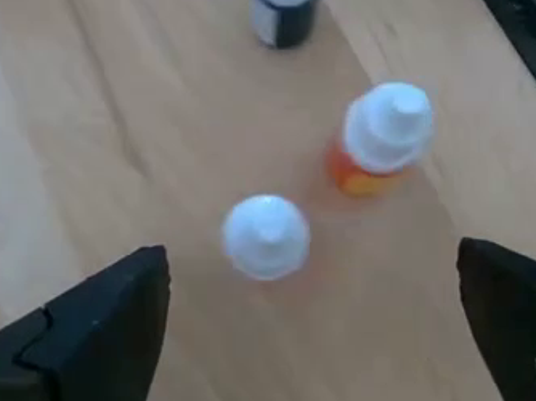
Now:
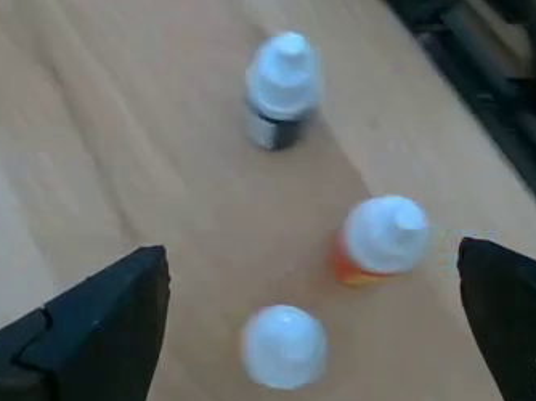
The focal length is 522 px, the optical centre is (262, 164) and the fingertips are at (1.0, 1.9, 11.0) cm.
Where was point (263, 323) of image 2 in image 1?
[244, 207]
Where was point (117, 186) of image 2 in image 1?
[111, 79]
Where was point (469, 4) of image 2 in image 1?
out of view
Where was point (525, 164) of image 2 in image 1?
out of view
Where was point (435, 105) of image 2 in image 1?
[459, 11]
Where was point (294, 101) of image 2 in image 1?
out of view
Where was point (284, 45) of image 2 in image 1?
out of view
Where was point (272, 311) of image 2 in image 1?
[255, 199]
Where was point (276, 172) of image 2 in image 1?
[280, 73]
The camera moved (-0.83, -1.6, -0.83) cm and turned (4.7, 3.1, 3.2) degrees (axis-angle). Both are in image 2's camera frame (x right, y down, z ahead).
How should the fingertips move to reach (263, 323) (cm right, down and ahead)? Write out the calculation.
Same point in image 1: (244, 207)
Lens distortion: small
With the camera's turn undone = (244, 207) rotated by (-4.7, -3.1, -3.2) degrees = (219, 252)
Parallax in y = 252 - 323 = -71 px
Pixels from centre = 252 - 164 = 88 px
Depth = (focal length · move down - pixels from centre · move ahead) / parallax = (522 · (-1.6) - 88 · (-0.83)) / (-71) = (-835.2 - (-73.04)) / (-71) = -762.16 / (-71) = 10.7 cm
Right of the camera = (x - centre x) · depth / focal length = (263 - 262) · 10.7 / 522 = 0.0 cm
Down from the camera = (y - centre y) · depth / focal length = (323 - 164) · 10.7 / 522 = 3.3 cm
Offset = (right, down, depth) - fingertips = (0.0, 3.3, 10.7) - (1.0, 1.9, 11.0) = (-1.0, 1.4, -0.3) cm
Between the fingers? maybe
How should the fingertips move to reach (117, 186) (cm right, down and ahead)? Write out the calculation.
Same point in image 1: (111, 79)
Lens distortion: small
With the camera's turn undone = (111, 79) rotated by (-4.7, -3.1, -3.2) degrees = (78, 131)
Parallax in y = 131 - 186 = -55 px
Pixels from centre = 131 - 164 = -33 px
Depth = (focal length · move down - pixels from centre · move ahead) / parallax = (522 · (-1.6) - (-33) · (-0.83)) / (-55) = (-835.2 - 27.39) / (-55) = -862.59 / (-55) = 15.7 cm
Right of the camera = (x - centre x) · depth / focal length = (117 - 262) · 15.7 / 522 = -4.4 cm
Down from the camera = (y - centre y) · depth / focal length = (186 - 164) · 15.7 / 522 = 0.7 cm
Offset = (right, down, depth) - fingertips = (-4.4, 0.7, 15.7) - (1.0, 1.9, 11.0) = (-5.4, -1.2, 4.7) cm
Between the fingers? no
